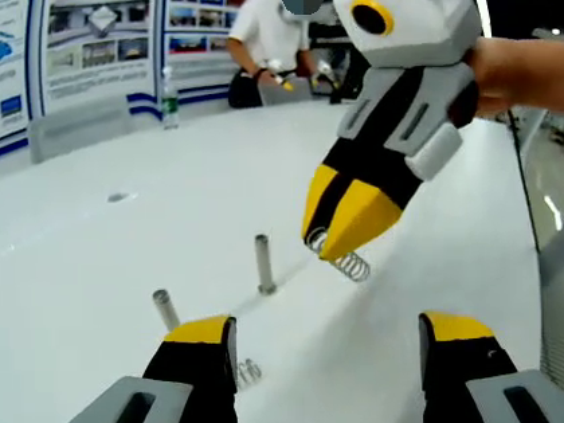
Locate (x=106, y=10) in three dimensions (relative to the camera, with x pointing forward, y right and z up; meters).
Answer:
(1.395, -1.364, 1.392)

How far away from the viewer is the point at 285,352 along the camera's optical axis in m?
0.198

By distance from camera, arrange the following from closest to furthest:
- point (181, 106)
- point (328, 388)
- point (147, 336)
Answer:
point (328, 388) < point (147, 336) < point (181, 106)

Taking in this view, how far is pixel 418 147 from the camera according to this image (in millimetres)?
122

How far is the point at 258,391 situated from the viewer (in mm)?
168

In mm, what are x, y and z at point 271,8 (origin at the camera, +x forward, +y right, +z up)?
(1240, -90, 1070)

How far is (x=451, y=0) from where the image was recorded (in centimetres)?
9.7

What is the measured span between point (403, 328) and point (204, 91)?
103.32 inches

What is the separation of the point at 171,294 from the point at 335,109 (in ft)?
4.017

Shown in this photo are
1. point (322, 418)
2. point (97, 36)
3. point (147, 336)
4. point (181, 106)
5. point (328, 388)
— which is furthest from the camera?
point (181, 106)

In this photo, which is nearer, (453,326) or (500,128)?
(453,326)

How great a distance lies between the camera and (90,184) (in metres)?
0.507

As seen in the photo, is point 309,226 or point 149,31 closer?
point 309,226

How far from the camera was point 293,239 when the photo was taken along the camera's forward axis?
1.098 ft

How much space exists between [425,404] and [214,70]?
2.749m

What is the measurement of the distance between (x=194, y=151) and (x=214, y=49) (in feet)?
6.878

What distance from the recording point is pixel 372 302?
0.237 meters

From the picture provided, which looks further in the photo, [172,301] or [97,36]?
[97,36]

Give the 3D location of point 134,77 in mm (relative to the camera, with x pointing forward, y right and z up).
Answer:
(1850, -1199, 1006)

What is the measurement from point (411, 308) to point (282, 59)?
149.5cm

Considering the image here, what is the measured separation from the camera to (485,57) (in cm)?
12.2

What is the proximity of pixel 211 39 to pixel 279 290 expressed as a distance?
2607 mm

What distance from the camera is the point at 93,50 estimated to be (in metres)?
1.484
